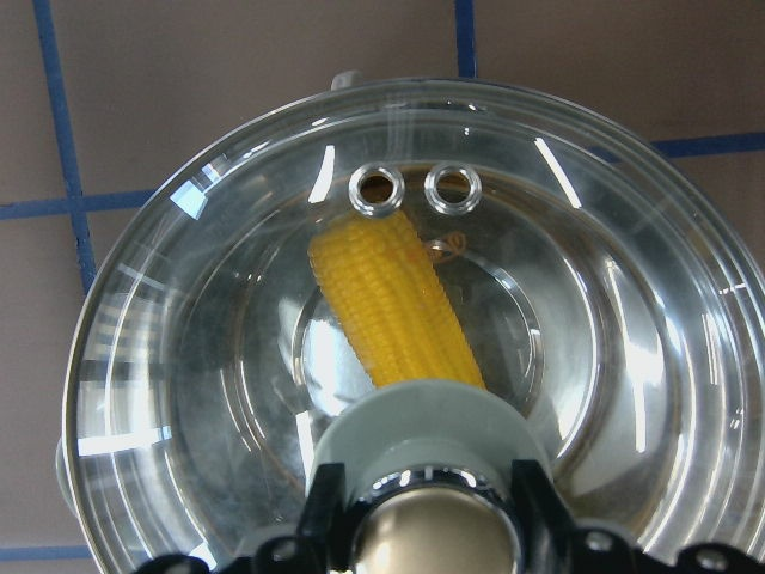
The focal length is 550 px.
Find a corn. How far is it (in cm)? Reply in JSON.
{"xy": [373, 268], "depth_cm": 23.5}
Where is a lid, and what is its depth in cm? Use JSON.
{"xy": [606, 298], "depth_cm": 25.4}
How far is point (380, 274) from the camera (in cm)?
23.5
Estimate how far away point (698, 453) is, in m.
0.21
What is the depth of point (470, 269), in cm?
28.8
